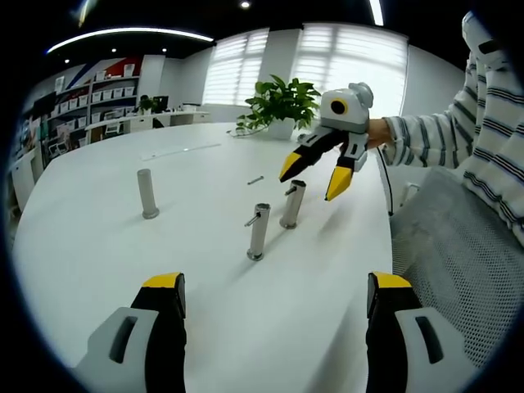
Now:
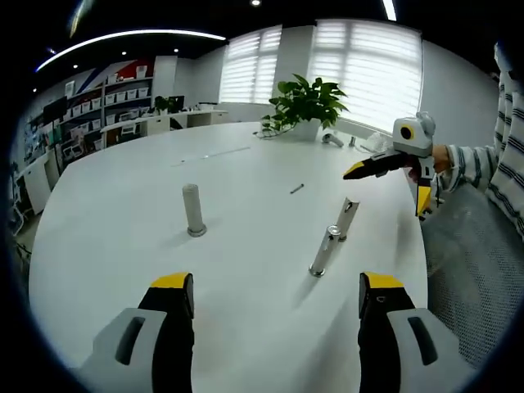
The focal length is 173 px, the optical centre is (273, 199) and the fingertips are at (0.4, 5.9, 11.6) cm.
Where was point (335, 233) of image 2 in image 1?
[263, 209]
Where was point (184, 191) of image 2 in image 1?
[138, 175]
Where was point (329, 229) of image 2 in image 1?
[257, 206]
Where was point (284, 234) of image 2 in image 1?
[231, 220]
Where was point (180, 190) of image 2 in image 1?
[136, 175]
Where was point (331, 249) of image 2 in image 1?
[262, 228]
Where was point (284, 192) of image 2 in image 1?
[242, 184]
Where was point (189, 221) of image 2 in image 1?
[143, 205]
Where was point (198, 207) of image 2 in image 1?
[150, 190]
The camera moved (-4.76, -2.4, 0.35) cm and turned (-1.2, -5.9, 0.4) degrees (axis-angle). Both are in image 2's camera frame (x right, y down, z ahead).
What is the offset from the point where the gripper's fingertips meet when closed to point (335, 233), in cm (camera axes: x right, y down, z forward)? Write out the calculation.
Same point in image 1: (263, 209)
Lens distortion: small
Without the rotation = (263, 209) rotated by (1.2, 5.9, -0.4) degrees = (281, 205)
Disparity in x = 281 − 335 = -54 px
Pixels from centre = 281 − 273 = 8 px
Depth = (focal length × move right − pixels from centre × move ahead) ÷ disparity = (173 × (-4.76) − 8 × 0.35) ÷ (-54) = (-823.48 − 2.8) ÷ (-54) = -826.28 ÷ (-54) = 15.3 cm
Right of the camera ≈ 5.8 cm
Down from the camera ≈ 3.2 cm
From the fingertips = (right, down, depth) − fingertips = (5.8, 3.2, 15.3) − (0.4, 5.9, 11.6) = (5.4, -2.7, 3.7) cm
Would the fingertips close on that exact spot? no
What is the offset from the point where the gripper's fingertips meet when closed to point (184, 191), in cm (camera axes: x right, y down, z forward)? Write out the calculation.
Same point in image 1: (138, 175)
Lens distortion: too large to triangulate
Estimated depth ≈ 17.4 cm
Right of the camera ≈ -9.8 cm
Down from the camera ≈ -0.9 cm
From the fingertips = (right, down, depth) − fingertips = (-9.8, -0.9, 17.4) − (0.4, 5.9, 11.6) = (-10.2, -6.8, 5.8) cm
Would the fingertips close on that exact spot? no
